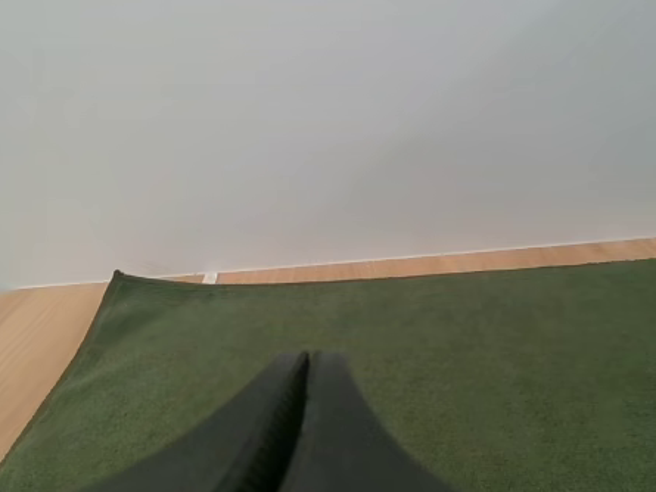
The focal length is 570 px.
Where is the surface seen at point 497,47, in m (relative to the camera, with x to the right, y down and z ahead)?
(0.126, -0.147, 0.412)

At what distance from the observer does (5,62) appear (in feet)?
1.434

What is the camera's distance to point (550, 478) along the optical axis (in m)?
0.273

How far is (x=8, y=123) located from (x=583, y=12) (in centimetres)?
44.3

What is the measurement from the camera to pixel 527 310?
40.1cm

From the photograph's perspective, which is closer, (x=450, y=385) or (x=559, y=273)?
(x=450, y=385)

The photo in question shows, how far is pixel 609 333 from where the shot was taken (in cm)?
36.4

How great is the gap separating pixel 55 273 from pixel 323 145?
26.8 cm

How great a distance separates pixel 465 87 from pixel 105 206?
309 mm

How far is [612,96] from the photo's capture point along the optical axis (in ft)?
1.390

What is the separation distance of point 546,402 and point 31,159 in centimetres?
42.4

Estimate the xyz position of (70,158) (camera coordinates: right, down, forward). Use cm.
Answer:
(-20.5, -7.0, 47.2)

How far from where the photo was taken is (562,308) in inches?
15.62

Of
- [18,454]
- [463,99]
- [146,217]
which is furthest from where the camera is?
[146,217]

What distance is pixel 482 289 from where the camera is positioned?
0.432m

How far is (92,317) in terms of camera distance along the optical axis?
1.552 ft

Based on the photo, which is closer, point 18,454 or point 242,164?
point 18,454

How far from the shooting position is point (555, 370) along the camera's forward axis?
0.341m

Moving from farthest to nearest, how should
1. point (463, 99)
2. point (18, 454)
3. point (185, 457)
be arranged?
point (463, 99) > point (18, 454) > point (185, 457)

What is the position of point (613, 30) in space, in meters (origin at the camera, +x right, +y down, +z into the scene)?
(0.211, -0.159, 0.401)

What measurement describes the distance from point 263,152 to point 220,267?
0.116 m

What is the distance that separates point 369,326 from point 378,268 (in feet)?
0.287

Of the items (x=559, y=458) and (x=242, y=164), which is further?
(x=242, y=164)
